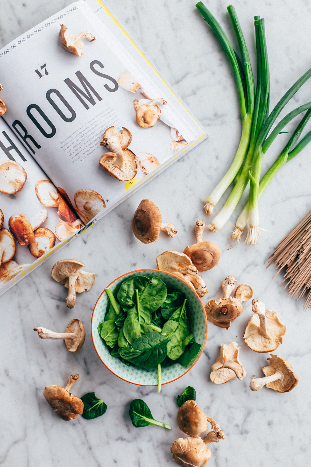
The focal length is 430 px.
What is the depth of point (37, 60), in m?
0.488
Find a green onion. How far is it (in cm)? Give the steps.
Position in the image: (255, 126)
Edge pixels: (216, 231), (262, 20)
Span in the image = √((262 - 216)² + (231 - 20)²) = 216 px
Actual span ≈ 26.8 cm
Distance from the camera = focal length × actual span / span in the image = 430 × 26.8 / 216 = 53.4 cm
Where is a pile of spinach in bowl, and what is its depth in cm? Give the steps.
Position in the image: (148, 325)
Edge pixels: (108, 287), (186, 365)
Span in the image = √((186 - 108)² + (365 - 287)²) = 110 px
Actual span ≈ 12.2 cm
Distance from the camera = focal length × actual span / span in the image = 430 × 12.2 / 110 = 47.7 cm
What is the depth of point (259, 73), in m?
0.538
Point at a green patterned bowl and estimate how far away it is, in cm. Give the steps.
Position in the image: (149, 372)
Edge pixels: (108, 369), (194, 291)
Span in the image = √((194 - 108)² + (369 - 291)²) = 116 px
Actual span ≈ 12.8 cm
Distance from the camera = focal length × actual span / span in the image = 430 × 12.8 / 116 = 47.4 cm
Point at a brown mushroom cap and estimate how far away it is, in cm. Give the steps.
Position in the image: (262, 336)
Edge pixels: (261, 302), (264, 352)
Span in the image = √((264 - 261)² + (352 - 302)²) = 50 px
Actual span ≈ 6.2 cm
Distance from the camera = focal length × actual span / span in the image = 430 × 6.2 / 50 = 53.3 cm
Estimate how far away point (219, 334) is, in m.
0.527
